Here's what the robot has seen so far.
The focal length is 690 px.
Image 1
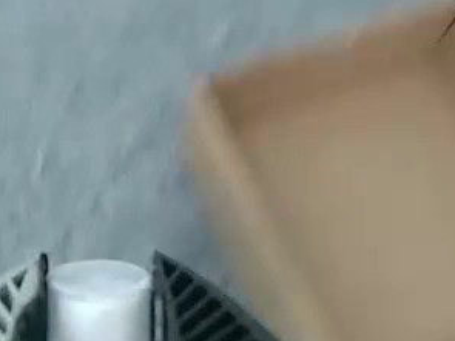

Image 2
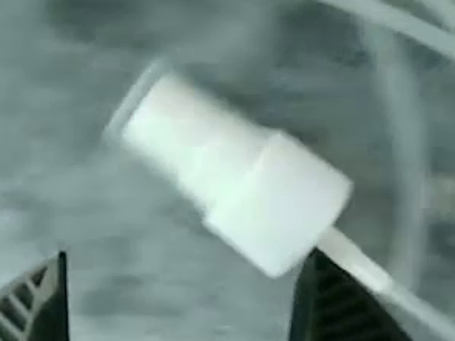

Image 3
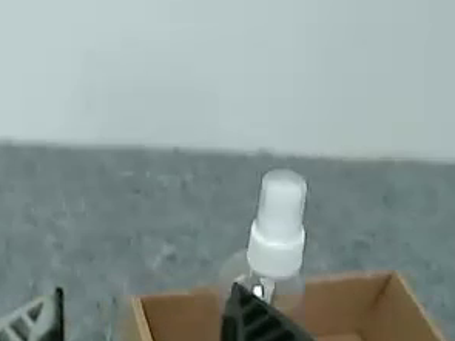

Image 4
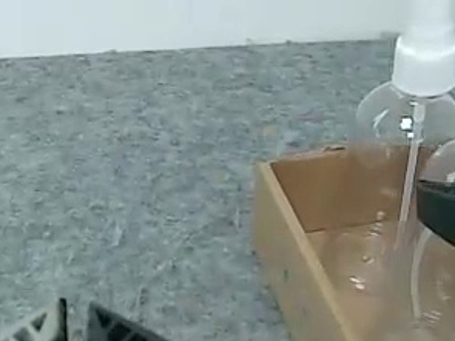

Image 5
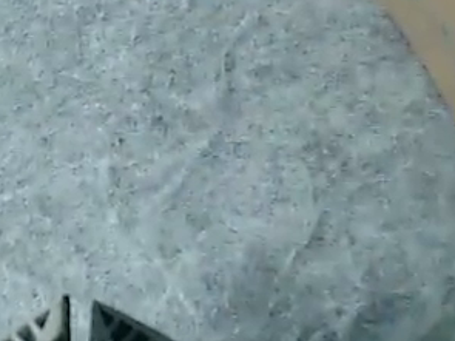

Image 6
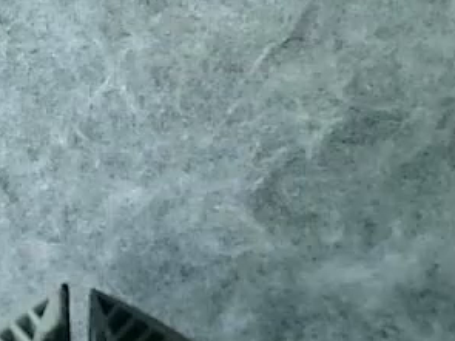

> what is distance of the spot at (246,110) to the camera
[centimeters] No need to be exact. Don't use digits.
Eighteen centimetres
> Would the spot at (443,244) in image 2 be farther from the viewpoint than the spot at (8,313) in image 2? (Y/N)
Y
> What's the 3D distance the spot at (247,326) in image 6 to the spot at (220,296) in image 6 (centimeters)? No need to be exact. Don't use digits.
One centimetre
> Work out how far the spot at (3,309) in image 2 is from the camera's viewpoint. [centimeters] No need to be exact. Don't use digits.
Eleven centimetres
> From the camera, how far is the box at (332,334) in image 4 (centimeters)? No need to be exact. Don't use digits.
Twenty-six centimetres
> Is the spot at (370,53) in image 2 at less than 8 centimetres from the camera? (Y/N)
N
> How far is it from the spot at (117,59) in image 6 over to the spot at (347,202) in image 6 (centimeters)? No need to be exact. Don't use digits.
Seven centimetres
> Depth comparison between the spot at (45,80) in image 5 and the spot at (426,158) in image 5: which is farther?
The spot at (45,80) in image 5
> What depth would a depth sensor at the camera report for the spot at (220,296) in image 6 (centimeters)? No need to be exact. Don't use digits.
Sixteen centimetres
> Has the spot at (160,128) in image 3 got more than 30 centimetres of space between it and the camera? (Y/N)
Y
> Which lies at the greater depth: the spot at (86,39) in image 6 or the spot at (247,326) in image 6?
The spot at (86,39) in image 6
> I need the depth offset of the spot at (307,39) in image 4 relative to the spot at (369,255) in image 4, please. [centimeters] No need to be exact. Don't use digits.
Eighteen centimetres
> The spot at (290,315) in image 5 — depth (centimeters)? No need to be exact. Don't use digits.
Twenty-one centimetres
